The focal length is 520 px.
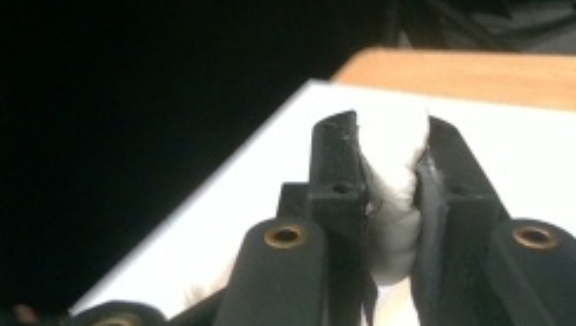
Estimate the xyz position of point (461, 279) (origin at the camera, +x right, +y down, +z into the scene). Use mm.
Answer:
(28, 19, 82)

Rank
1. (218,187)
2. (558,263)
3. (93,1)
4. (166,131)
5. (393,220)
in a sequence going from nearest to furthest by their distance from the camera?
(558,263)
(393,220)
(218,187)
(93,1)
(166,131)

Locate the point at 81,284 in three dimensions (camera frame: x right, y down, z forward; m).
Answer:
(-0.417, 0.245, 1.096)

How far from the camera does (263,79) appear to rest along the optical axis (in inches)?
50.14

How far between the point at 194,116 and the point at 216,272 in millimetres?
729

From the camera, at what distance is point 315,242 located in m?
0.072

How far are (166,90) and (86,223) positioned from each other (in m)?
0.315

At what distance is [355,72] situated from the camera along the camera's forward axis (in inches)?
26.19

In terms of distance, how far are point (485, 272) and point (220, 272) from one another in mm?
422

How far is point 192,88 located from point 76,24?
26.7cm

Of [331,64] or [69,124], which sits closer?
[69,124]

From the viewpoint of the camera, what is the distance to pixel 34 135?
0.997 metres

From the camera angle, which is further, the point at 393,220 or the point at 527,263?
the point at 393,220

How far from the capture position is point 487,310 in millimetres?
79

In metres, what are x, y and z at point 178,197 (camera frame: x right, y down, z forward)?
(-0.243, 0.075, 1.181)

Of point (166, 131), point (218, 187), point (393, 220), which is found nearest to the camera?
point (393, 220)

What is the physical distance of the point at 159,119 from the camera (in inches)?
44.40

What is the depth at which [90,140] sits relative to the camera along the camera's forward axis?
1.055m

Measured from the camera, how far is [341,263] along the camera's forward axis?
8.2 cm

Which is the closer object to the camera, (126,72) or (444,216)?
(444,216)

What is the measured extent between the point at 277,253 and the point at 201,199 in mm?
535

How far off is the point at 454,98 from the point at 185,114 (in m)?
0.759

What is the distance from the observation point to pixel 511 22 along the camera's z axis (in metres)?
1.564
